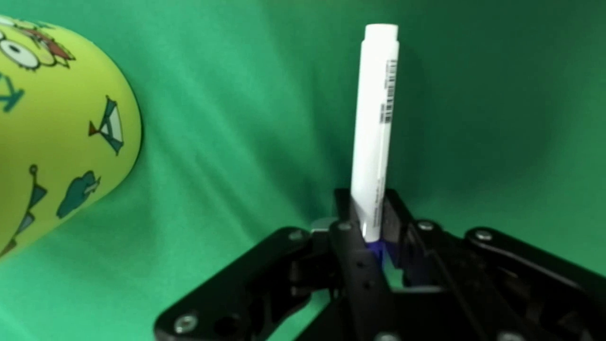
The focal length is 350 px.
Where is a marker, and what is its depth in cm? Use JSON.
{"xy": [379, 44], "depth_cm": 13.5}
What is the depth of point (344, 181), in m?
0.170
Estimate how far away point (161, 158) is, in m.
0.169
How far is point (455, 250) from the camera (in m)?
0.104
